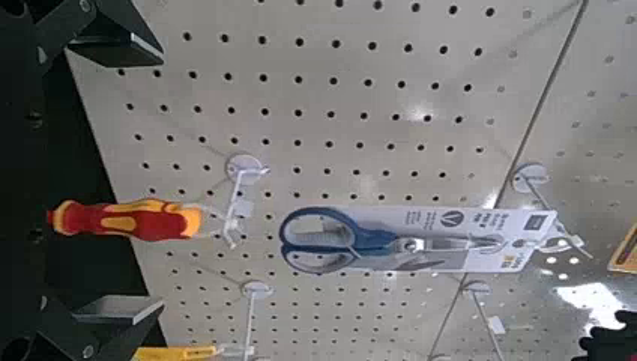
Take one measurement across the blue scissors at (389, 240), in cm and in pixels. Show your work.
Physical span ≈ 16.6 cm
Opposite edges: (283, 240), (496, 240)
Span in the image = 496 − 283 = 213 px
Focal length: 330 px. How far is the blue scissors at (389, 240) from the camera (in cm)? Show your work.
Depth = focal length × physical span ÷ span in the image = 330 × 16.6 ÷ 213 = 25.7 cm
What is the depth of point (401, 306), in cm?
43.7
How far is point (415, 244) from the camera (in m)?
0.25
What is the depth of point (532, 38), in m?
0.26
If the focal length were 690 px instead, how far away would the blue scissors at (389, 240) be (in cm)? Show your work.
Depth = focal length × physical span ÷ span in the image = 690 × 16.6 ÷ 213 = 53.8 cm
